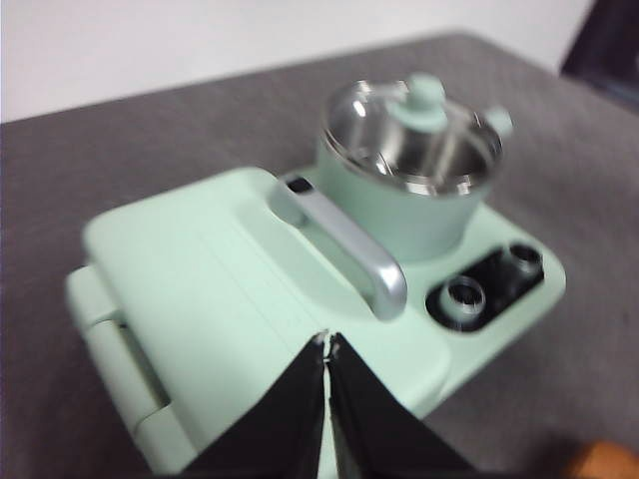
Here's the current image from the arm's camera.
The point at (186, 238) has a depth from the camera of 34.8 cm.
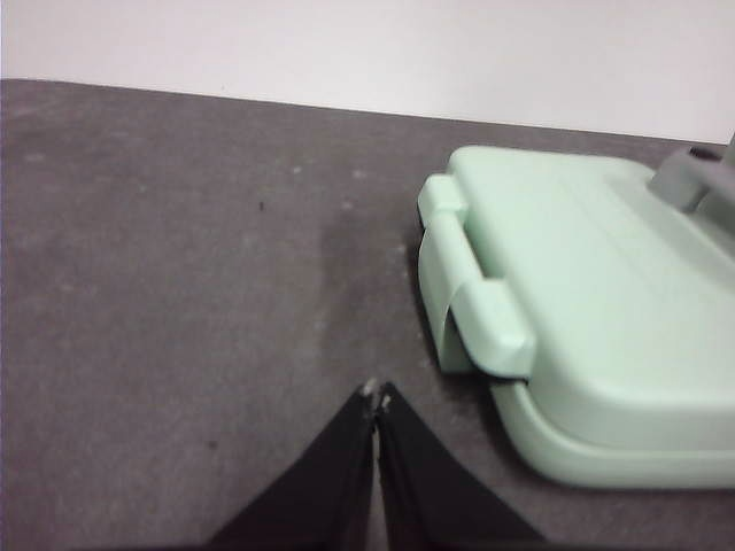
The point at (515, 434) has a depth from the camera of 24.7 cm.
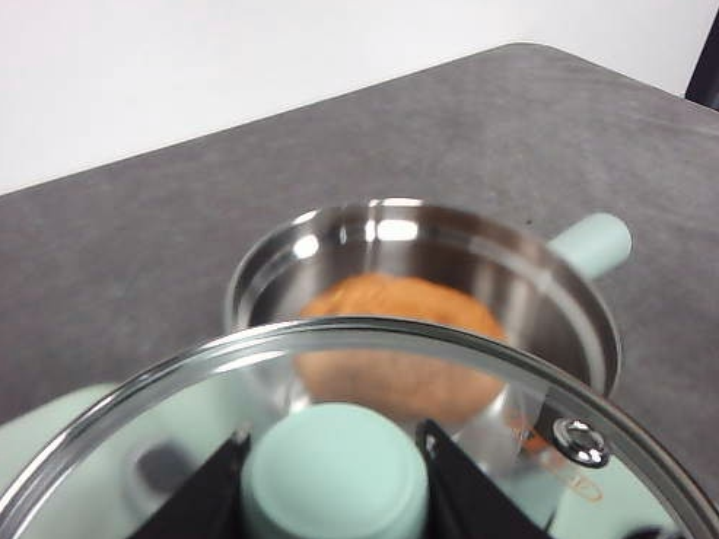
The point at (465, 220) has a depth from the camera of 32.4 cm.
